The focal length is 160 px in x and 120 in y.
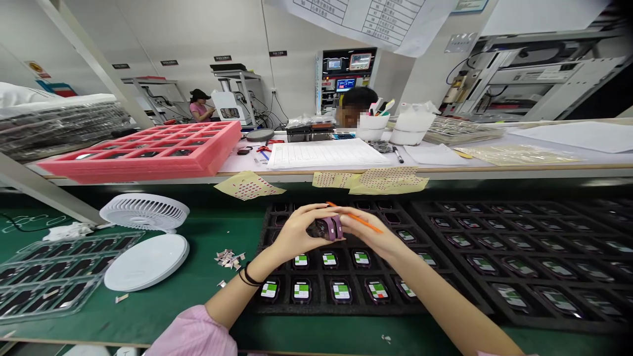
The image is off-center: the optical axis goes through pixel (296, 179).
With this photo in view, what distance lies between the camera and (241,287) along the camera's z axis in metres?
0.246

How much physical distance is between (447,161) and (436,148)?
0.300ft

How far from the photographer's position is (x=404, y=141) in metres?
0.479

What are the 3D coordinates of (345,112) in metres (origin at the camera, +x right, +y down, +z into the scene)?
(0.301, -0.541, 0.961)

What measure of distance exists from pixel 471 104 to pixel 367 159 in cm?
142.0

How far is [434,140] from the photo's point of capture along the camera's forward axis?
1.664ft

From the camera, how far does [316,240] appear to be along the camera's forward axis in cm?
25.4

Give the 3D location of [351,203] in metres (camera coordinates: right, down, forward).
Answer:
(0.190, 0.109, 0.542)

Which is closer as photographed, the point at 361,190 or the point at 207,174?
the point at 207,174

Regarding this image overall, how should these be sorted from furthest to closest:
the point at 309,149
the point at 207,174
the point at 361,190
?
the point at 309,149, the point at 361,190, the point at 207,174

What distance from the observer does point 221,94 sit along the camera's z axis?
2008mm

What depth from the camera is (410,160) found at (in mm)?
391

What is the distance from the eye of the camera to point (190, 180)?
42.4cm

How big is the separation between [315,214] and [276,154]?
0.912ft

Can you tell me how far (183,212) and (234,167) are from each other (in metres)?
0.214

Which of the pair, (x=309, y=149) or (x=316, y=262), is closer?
(x=316, y=262)

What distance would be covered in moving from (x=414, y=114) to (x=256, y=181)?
49.7 centimetres

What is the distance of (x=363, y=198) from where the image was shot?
0.568 meters

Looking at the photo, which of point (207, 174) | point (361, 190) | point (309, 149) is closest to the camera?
point (207, 174)

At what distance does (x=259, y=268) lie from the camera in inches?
9.87

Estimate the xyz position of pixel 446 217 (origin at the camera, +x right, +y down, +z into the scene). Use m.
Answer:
(0.448, 0.152, 0.470)

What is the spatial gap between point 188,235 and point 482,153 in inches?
34.89

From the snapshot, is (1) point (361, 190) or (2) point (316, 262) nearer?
(2) point (316, 262)
